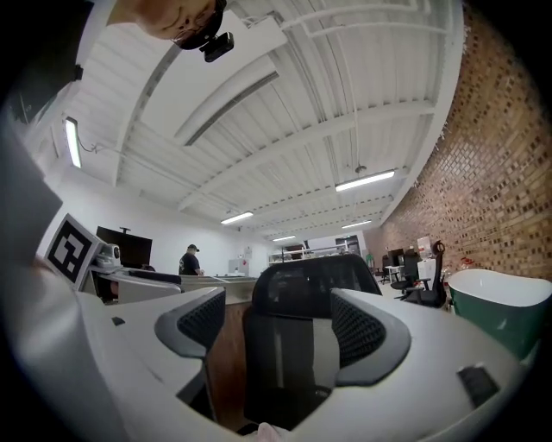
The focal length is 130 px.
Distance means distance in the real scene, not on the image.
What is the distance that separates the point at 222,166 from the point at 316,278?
2.504 meters

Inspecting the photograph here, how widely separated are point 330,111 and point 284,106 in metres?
0.627

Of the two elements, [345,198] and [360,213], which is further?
[360,213]

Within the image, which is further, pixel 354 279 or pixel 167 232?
pixel 167 232

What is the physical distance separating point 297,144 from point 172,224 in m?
3.710

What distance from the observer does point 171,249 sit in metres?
2.913

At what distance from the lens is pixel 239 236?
514.2 centimetres

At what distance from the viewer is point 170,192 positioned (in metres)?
2.727

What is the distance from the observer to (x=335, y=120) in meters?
1.422

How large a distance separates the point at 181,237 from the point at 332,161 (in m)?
4.261

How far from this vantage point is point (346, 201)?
372.7 centimetres

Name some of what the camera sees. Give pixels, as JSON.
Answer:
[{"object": "pink garment", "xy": [269, 430]}]

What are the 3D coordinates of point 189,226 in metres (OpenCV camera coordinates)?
(-2.692, 0.141, 3.507)

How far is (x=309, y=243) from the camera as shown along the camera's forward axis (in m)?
5.297

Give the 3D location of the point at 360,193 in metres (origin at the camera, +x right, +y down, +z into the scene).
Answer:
(2.340, -0.804, 3.317)

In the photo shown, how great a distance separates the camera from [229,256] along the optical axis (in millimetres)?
4560

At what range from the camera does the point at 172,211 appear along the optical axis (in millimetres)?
3117
